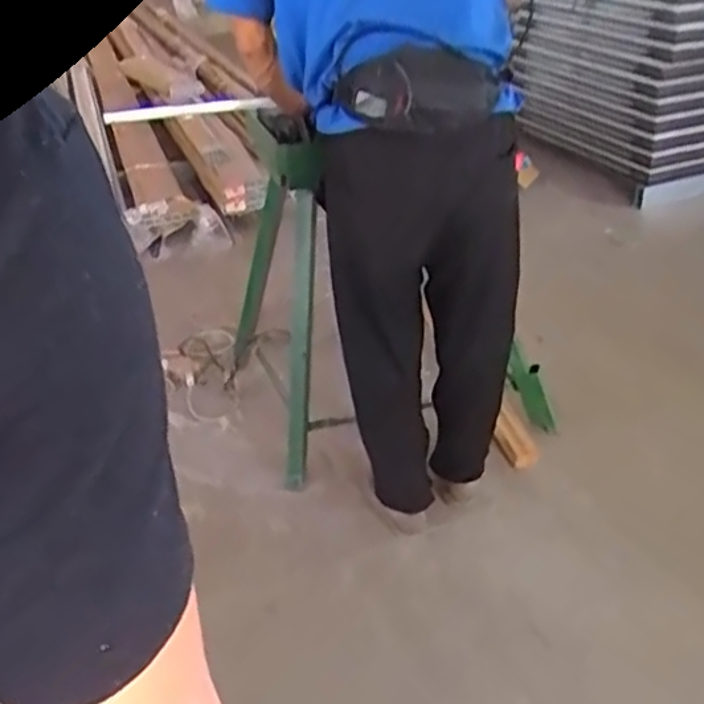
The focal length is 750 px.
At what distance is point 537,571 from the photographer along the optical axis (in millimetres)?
1751

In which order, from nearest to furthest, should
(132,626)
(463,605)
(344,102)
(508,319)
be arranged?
(132,626) → (344,102) → (508,319) → (463,605)

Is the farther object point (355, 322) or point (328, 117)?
point (355, 322)

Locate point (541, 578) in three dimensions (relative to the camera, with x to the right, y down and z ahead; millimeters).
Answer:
(436, 521, 1729)

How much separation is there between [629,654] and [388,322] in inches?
33.13

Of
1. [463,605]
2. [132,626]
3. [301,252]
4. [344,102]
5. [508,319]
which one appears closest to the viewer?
[132,626]

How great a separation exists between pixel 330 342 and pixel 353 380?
1.002 feet

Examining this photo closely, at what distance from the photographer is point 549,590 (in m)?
1.695

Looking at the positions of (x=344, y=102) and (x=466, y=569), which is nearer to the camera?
(x=344, y=102)

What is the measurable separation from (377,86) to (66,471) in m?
1.095

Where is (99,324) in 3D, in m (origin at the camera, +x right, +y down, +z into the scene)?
(-0.076, -0.008, 0.228)

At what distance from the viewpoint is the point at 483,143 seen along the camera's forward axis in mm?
1214

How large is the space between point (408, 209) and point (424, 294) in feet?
0.685

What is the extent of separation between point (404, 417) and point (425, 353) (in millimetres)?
158

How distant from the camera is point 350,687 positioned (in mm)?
1565

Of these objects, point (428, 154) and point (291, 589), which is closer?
point (428, 154)

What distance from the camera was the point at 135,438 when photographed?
0.256 m

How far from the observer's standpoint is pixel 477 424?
64.78 inches

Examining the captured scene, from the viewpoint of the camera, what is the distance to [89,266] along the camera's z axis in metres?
0.224

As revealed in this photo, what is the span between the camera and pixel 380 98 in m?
1.194

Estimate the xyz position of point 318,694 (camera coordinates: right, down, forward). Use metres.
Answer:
(-0.070, 0.709, 1.560)

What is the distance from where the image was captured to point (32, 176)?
8.06 inches

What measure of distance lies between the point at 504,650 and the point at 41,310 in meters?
1.551
